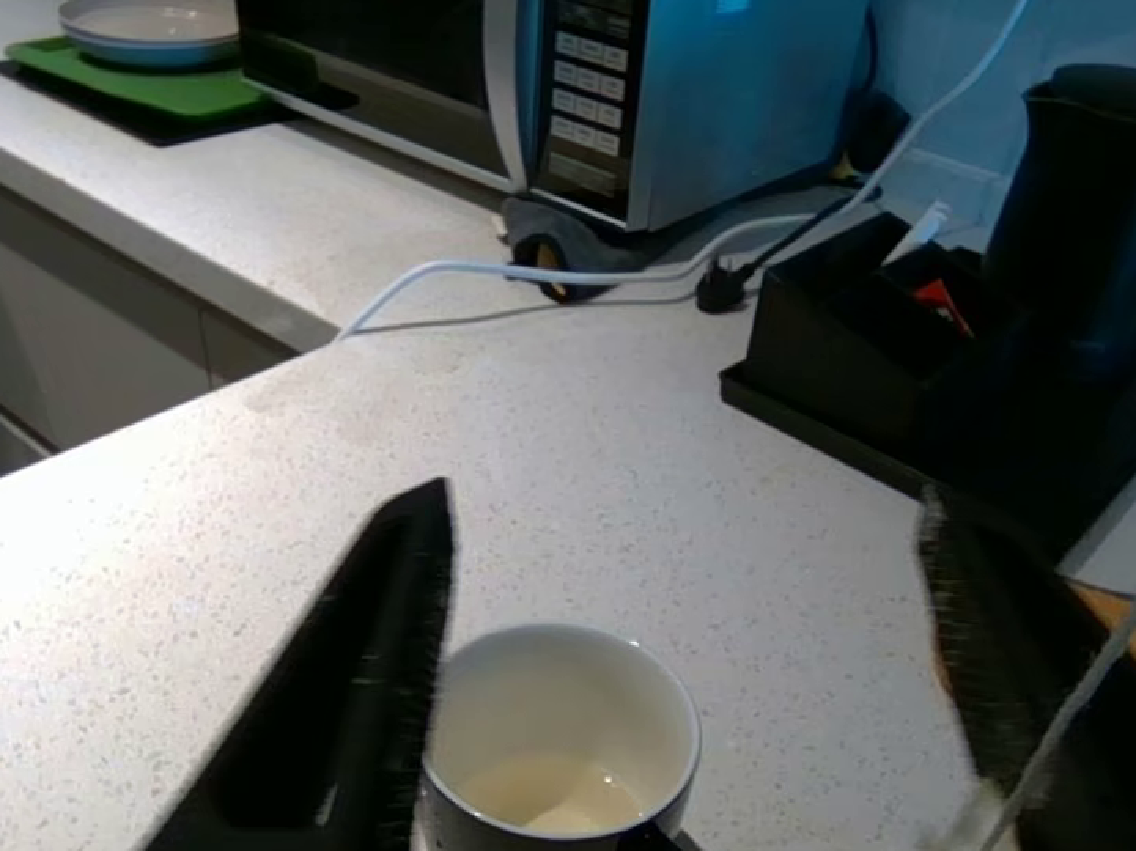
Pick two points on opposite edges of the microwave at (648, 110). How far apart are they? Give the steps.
Real size: about 51.1 cm
Edge pixels: (298, 110), (844, 110)
Size in pixels = 844 - 298 = 546 px
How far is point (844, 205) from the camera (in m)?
0.941
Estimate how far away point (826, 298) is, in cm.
63.9
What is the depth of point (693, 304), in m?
0.780
